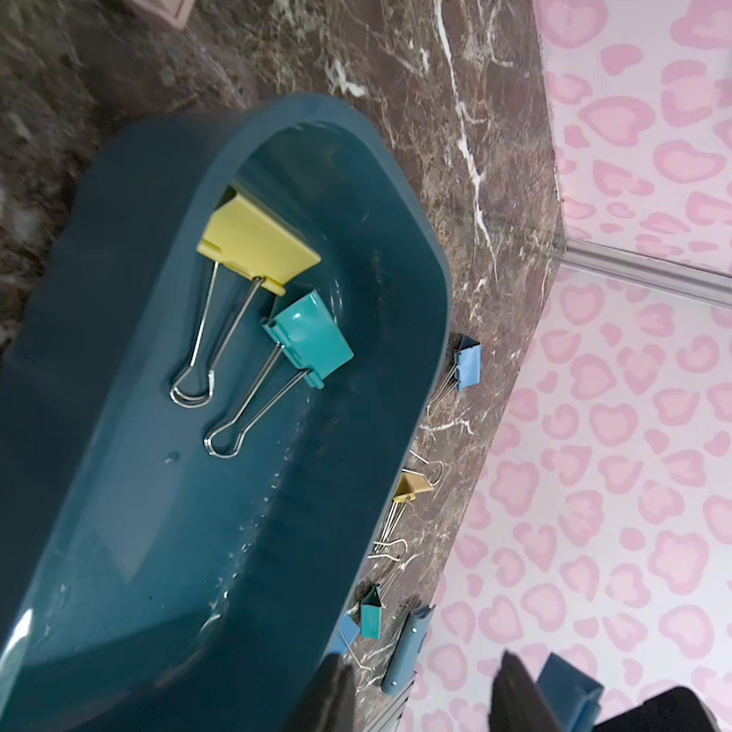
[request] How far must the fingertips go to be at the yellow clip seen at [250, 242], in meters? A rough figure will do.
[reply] About 0.15 meters from the yellow clip seen at [250, 242].
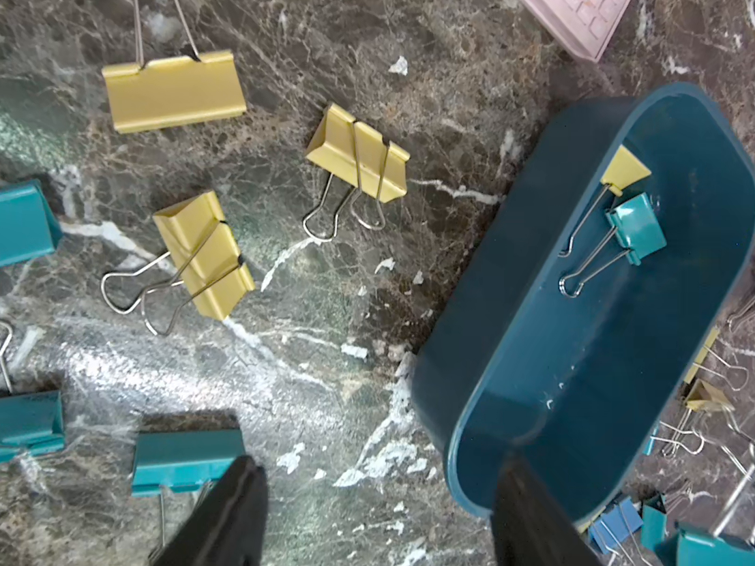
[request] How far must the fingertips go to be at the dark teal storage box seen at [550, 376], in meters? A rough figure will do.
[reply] About 0.29 meters from the dark teal storage box seen at [550, 376].
